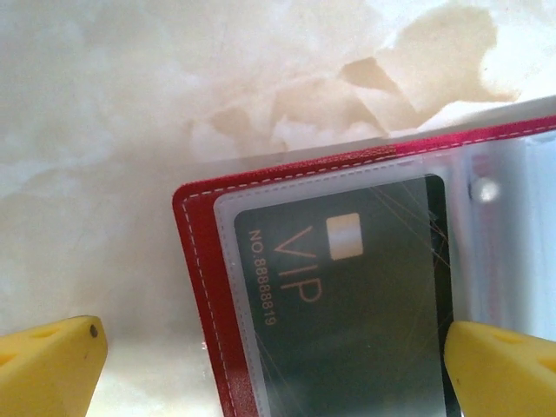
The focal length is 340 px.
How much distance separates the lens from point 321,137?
0.090 metres

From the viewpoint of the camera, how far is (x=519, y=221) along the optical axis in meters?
0.089

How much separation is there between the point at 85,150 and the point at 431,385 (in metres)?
0.113

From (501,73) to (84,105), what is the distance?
0.357ft

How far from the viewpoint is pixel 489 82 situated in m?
0.088

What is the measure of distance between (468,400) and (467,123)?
0.230 feet

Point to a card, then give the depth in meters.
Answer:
(365, 304), 0.087 meters

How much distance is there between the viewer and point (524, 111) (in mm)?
89

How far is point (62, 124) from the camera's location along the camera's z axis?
89 millimetres

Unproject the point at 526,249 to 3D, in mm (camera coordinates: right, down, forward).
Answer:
(68, 10, 90)

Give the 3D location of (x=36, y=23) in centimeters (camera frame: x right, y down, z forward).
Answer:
(-6.0, -4.8, 8.5)

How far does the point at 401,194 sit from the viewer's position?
0.084 meters

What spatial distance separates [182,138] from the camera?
90mm

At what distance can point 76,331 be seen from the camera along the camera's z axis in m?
0.081

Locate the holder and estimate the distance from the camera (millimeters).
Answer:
(198, 278), 87 millimeters

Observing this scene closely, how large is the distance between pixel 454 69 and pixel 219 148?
0.211ft
